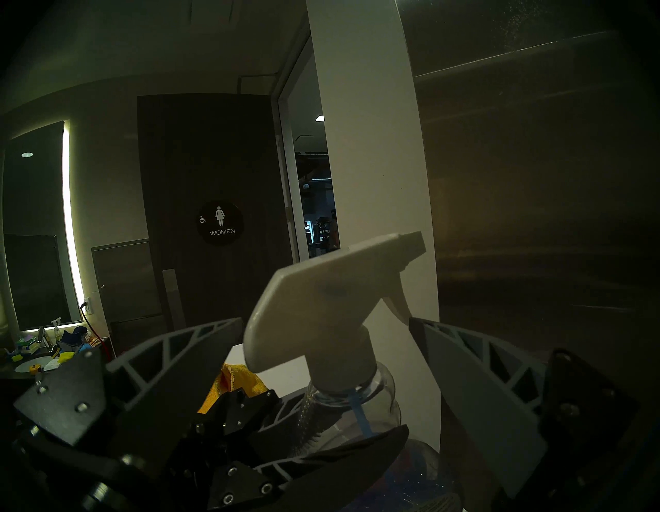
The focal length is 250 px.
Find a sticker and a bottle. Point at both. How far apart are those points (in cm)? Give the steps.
Sticker: pixel (218, 221), depth ≈ 162.6 cm
Bottle: pixel (349, 404), depth ≈ 10.5 cm
Gap across the image ≈ 77.3 cm
Depth gap = 162.6 - 10.5 = 152.1 cm
Straight-line distance = sqrt(gap across the image^2 + depth gap^2) = sqrt(77.3^2 + 152.1^2) = 170.6 cm
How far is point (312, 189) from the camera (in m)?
4.25
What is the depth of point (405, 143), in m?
0.29
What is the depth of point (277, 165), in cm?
180.1
